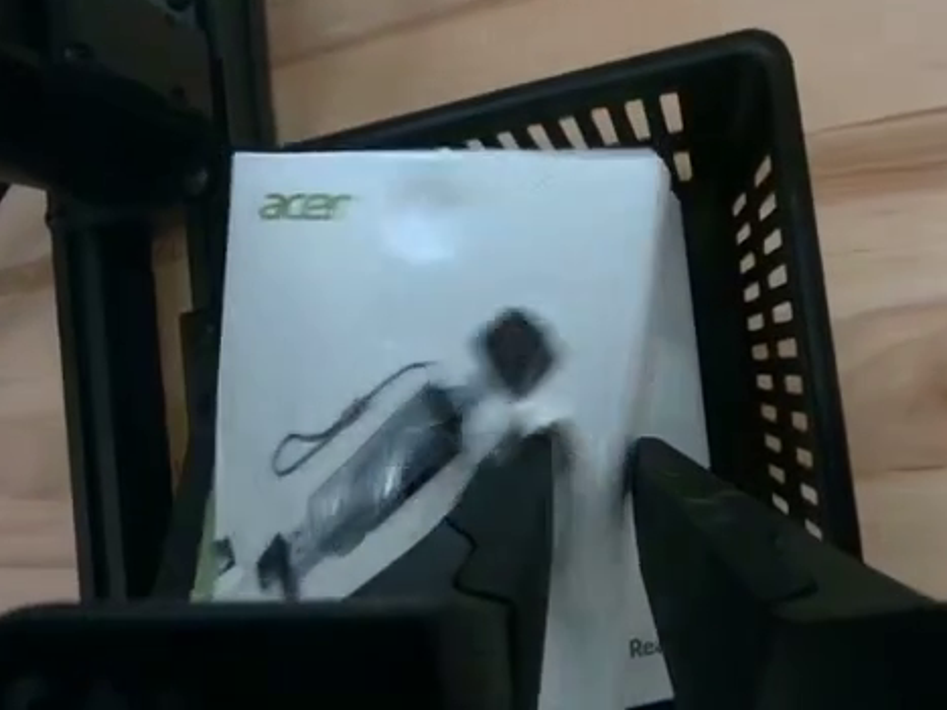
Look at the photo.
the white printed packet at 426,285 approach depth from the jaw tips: 0.7 centimeters
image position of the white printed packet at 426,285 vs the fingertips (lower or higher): higher
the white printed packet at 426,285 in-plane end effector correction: left 2.7 centimeters / up 2.9 centimeters
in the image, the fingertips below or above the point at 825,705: above
